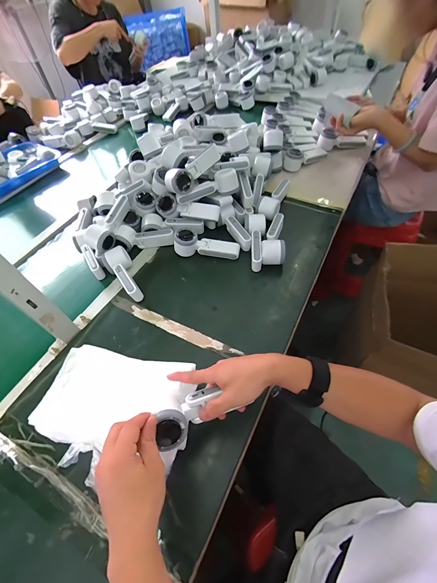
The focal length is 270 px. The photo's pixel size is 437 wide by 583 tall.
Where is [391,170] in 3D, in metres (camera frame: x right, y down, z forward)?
(0.559, -0.390, 0.868)

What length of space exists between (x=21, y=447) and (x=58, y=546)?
0.160 m

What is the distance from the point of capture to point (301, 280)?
630 millimetres

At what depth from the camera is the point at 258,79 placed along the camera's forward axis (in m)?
1.199

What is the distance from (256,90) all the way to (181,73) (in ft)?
1.923

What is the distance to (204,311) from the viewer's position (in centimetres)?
60.2

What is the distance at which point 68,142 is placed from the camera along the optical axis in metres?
1.163

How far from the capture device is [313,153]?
95.1 centimetres

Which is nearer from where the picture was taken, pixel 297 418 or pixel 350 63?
pixel 297 418

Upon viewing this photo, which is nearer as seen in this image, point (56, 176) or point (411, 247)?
point (411, 247)

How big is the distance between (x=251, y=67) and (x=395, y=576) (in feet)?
5.333

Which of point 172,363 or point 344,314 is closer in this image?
point 172,363

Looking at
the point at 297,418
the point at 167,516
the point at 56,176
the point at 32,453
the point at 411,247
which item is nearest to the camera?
the point at 167,516

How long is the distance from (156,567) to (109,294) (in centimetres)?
50.7

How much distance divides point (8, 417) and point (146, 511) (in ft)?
1.208

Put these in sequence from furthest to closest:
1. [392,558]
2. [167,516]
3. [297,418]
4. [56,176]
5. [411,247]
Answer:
1. [56,176]
2. [411,247]
3. [297,418]
4. [167,516]
5. [392,558]

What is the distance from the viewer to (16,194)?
0.997m

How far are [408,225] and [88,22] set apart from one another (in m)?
1.924

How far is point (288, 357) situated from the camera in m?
0.396

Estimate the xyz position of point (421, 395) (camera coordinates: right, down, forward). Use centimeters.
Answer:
(27.5, 14.1, 36.4)

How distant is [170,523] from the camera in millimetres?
386

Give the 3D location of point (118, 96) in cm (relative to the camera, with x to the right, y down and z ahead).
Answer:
(-49.3, -95.9, 132.0)

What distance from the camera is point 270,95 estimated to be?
3.888ft
